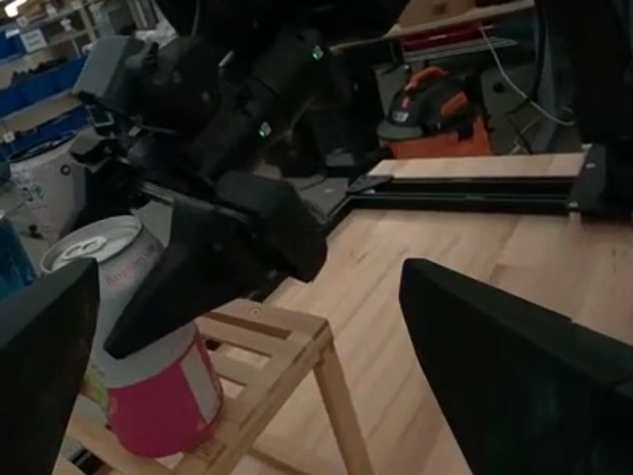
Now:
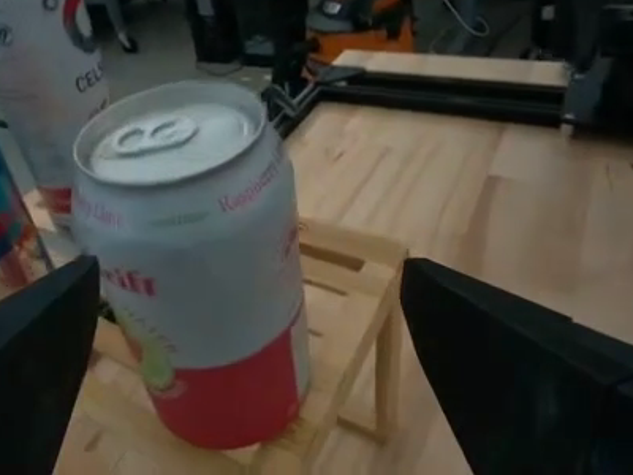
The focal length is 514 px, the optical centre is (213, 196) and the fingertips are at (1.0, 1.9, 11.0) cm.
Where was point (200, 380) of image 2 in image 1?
[123, 397]
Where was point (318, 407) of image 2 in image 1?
[231, 433]
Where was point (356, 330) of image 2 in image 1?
[270, 379]
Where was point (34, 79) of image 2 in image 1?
[56, 218]
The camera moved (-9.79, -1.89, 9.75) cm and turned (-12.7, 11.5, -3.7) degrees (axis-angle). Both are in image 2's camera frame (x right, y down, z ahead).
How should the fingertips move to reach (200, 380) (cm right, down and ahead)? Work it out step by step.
Same point in image 1: (123, 397)
Lens distortion: small
Corrected for the turn = (123, 397) rotated by (12.7, -11.5, 3.7) degrees = (10, 272)
Parallax in x = 10 - 200 = -190 px
Pixels from centre = 10 - 213 = -203 px
Depth = (focal length · move right - pixels from centre · move ahead) / parallax = (514 · (-9.79) - (-203) · 9.75) / (-190) = (-5032.06 - (-1979.25)) / (-190) = -3052.81 / (-190) = 16.1 cm
Right of the camera = (x - centre x) · depth / focal length = (200 - 213) · 16.1 / 514 = -0.4 cm
Down from the camera = (y - centre y) · depth / focal length = (380 - 196) · 16.1 / 514 = 5.8 cm
From the fingertips = (right, down, depth) - fingertips = (-0.4, 5.8, 16.1) - (1.0, 1.9, 11.0) = (-1.4, 3.9, 5.1) cm
Between the fingers? no
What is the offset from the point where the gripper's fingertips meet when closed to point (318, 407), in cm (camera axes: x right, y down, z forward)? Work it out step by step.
Same point in image 1: (231, 433)
Lens distortion: small
Corrected for the turn = (231, 433) rotated by (12.7, -11.5, 3.7) degrees = (118, 305)
Parallax in x = 118 - 318 = -200 px
Pixels from centre = 118 - 213 = -95 px
Depth = (focal length · move right - pixels from centre · move ahead) / parallax = (514 · (-9.79) - (-95) · 9.75) / (-200) = (-5032.06 - (-926.25)) / (-200) = -4105.81 / (-200) = 20.5 cm
Right of the camera = (x - centre x) · depth / focal length = (318 - 213) · 20.5 / 514 = 4.2 cm
Down from the camera = (y - centre y) · depth / focal length = (407 - 196) · 20.5 / 514 = 8.4 cm
From the fingertips = (right, down, depth) - fingertips = (4.2, 8.4, 20.5) - (1.0, 1.9, 11.0) = (3.2, 6.5, 9.5) cm
Between the fingers? no
